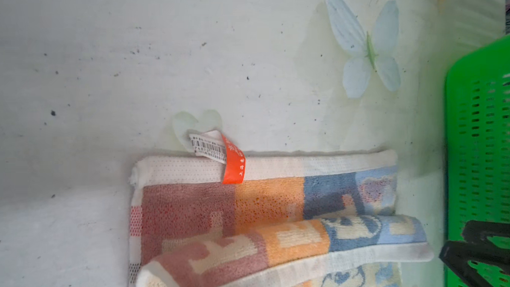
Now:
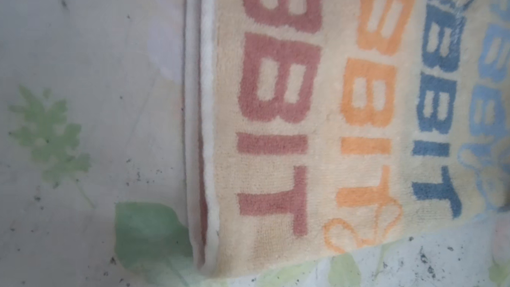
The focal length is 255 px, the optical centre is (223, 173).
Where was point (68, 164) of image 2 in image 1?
out of view
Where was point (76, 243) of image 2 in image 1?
out of view
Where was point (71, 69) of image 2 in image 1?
out of view
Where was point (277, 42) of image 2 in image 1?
out of view
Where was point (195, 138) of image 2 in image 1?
out of view
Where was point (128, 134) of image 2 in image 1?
out of view
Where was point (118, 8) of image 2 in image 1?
out of view
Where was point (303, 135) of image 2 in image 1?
out of view
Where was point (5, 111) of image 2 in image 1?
out of view
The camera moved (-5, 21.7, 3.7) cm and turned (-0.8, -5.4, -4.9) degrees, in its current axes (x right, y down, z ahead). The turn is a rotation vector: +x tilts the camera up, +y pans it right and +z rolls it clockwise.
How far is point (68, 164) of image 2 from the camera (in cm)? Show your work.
In image 1: out of view, so can't triangulate
Estimated depth ≈ 10.0 cm
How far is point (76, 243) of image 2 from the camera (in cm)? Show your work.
In image 1: out of view, so can't triangulate
Estimated depth ≈ 10.3 cm
